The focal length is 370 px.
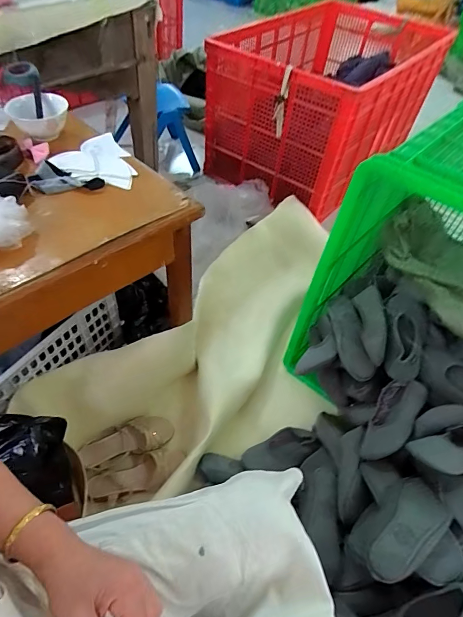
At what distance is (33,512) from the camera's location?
348 millimetres

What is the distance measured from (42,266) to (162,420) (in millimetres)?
554

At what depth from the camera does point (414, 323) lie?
898mm

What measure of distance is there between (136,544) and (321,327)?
722 mm

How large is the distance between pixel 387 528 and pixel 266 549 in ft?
1.070

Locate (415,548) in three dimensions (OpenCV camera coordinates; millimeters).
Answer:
(321, 423, 637)

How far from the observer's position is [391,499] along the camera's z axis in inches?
28.27

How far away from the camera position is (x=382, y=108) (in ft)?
4.934

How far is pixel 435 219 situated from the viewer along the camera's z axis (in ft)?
3.469

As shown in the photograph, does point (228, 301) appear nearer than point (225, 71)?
Yes

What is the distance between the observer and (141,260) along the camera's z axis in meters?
0.673

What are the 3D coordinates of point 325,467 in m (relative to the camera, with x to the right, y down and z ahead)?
(0.208, 0.357, 0.814)

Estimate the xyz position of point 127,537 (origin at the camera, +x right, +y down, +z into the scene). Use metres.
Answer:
(-0.133, 0.293, 0.446)

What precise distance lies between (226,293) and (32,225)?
0.746 metres

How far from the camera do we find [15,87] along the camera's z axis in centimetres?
88.7

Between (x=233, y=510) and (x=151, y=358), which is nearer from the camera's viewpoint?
(x=233, y=510)

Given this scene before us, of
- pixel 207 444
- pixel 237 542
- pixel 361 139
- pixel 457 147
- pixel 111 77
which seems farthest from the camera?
pixel 361 139

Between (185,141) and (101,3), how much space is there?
3.629 ft

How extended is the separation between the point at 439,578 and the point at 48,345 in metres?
0.915

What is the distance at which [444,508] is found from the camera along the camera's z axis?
0.685m

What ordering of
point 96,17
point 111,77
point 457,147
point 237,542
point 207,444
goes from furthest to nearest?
1. point 111,77
2. point 96,17
3. point 207,444
4. point 457,147
5. point 237,542

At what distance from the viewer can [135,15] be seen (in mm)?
1115

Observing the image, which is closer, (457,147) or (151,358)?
(457,147)
